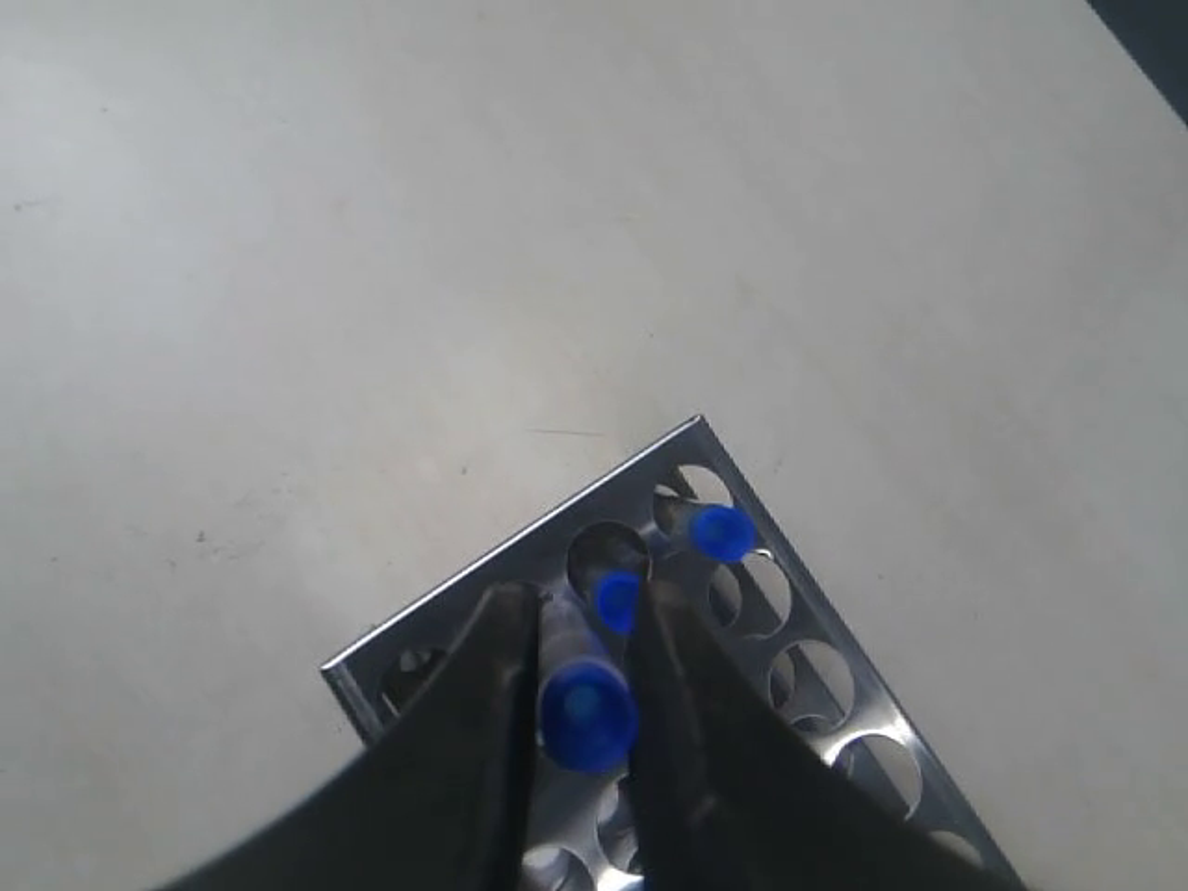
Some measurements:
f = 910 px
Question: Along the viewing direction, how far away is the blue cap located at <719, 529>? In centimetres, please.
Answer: 18.8 centimetres

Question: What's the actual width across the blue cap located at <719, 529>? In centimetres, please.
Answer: 1.3 centimetres

